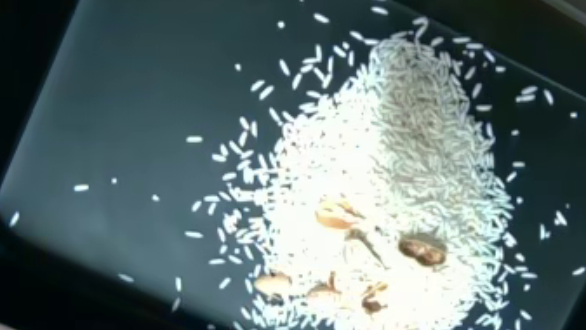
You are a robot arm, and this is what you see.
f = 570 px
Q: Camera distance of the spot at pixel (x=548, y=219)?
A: 23.5 centimeters
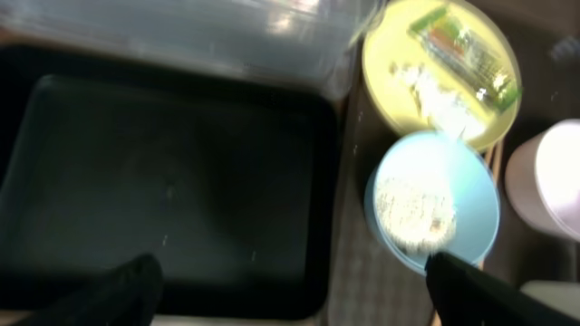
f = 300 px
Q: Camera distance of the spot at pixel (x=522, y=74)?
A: 35.8 centimeters
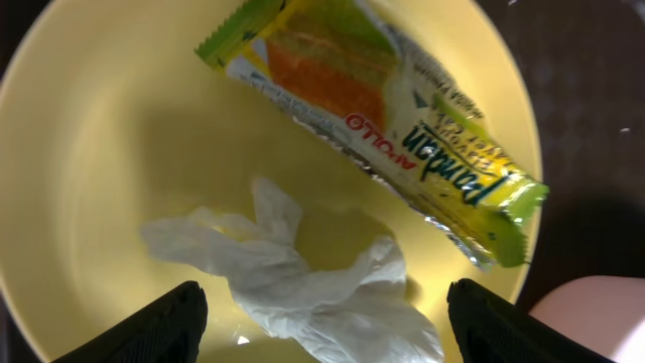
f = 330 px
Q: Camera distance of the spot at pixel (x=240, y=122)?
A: 12.5 centimeters
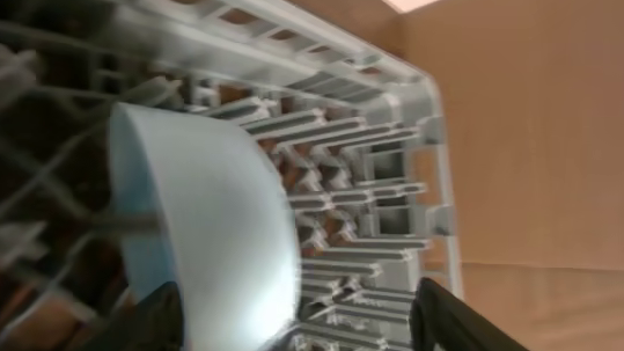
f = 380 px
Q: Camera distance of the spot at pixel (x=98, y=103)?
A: 20.1 centimeters
